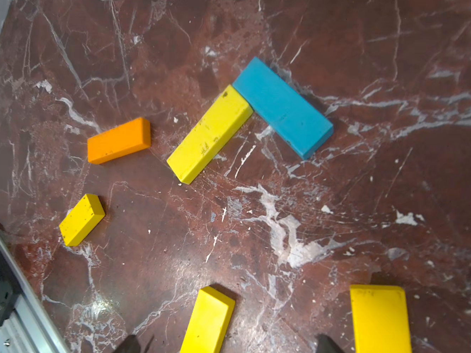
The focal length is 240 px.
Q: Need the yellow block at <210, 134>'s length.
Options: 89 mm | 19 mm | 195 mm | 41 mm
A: 89 mm
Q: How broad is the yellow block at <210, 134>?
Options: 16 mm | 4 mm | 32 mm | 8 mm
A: 32 mm
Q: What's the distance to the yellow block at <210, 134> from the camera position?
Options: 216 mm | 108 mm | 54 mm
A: 216 mm
